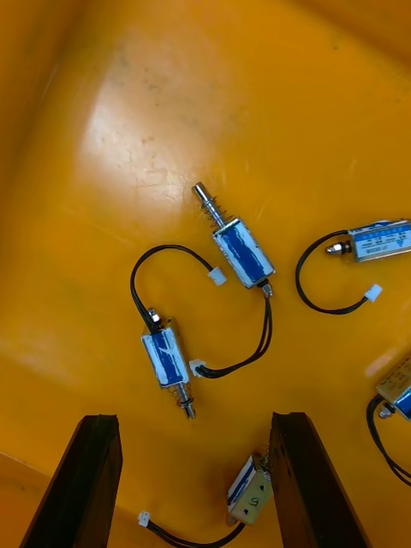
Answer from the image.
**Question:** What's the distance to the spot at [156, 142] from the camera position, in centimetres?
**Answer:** It's about 15.7 centimetres away.

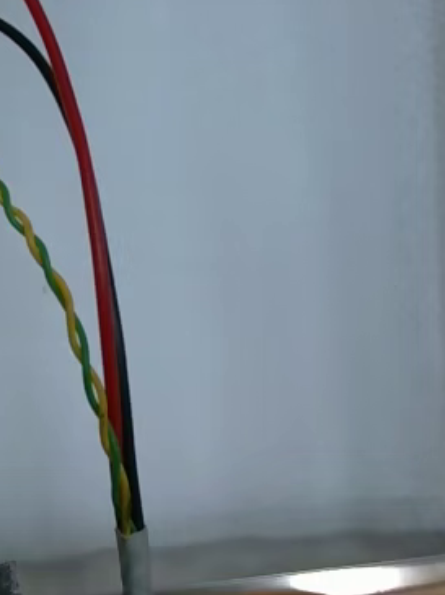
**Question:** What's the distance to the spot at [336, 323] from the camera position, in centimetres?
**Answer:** It's about 24.3 centimetres away.

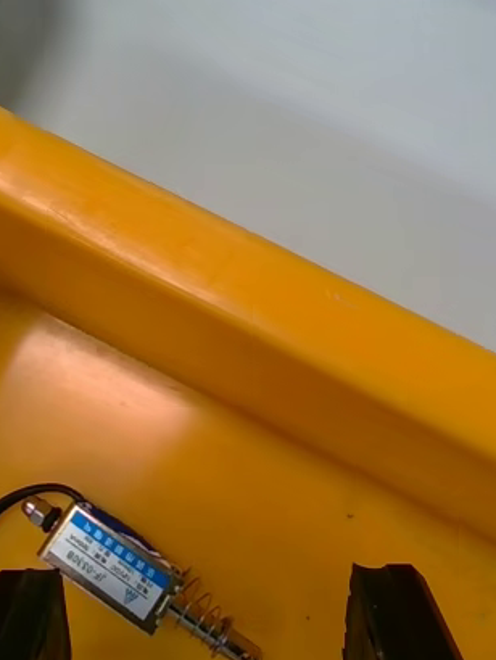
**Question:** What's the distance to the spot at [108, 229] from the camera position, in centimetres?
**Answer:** It's about 10.0 centimetres away.

